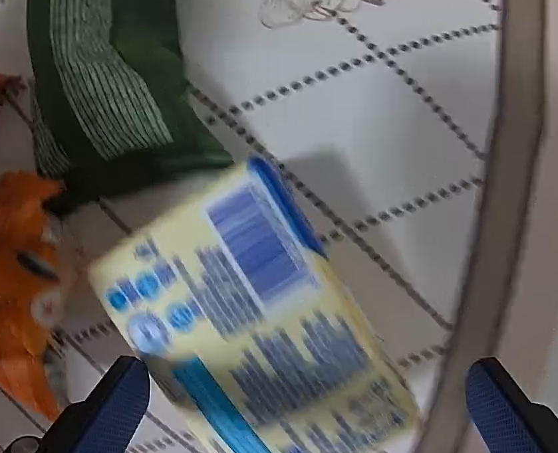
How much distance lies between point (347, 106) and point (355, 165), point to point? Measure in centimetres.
3 centimetres
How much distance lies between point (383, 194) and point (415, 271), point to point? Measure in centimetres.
4 centimetres
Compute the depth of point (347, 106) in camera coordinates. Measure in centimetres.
18 centimetres
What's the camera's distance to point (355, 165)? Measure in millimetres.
186 millimetres
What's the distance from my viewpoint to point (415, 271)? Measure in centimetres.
19 centimetres
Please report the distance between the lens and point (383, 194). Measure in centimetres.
19 centimetres
